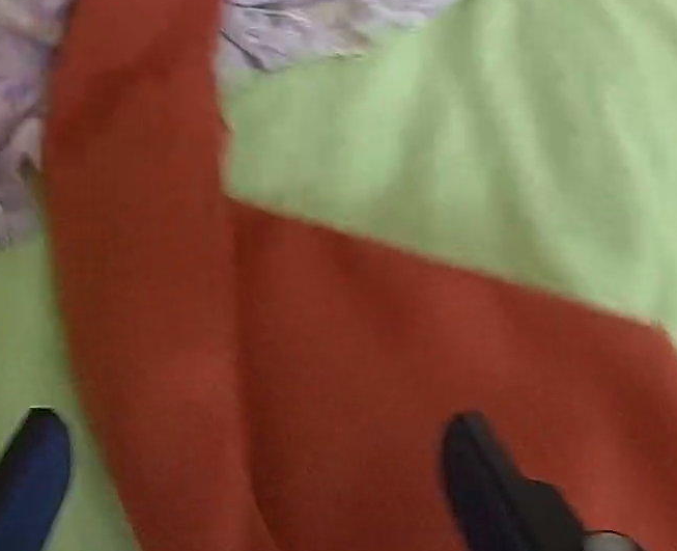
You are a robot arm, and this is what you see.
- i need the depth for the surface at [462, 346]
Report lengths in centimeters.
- ~17.2 centimeters.
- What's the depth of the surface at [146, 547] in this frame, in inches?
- ~5.2 inches.
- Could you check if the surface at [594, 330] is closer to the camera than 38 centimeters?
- Yes.
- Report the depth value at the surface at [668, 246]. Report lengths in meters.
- ~0.215 meters.
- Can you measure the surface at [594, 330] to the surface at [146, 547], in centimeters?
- ~12.9 centimeters.
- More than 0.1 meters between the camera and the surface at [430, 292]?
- Yes.
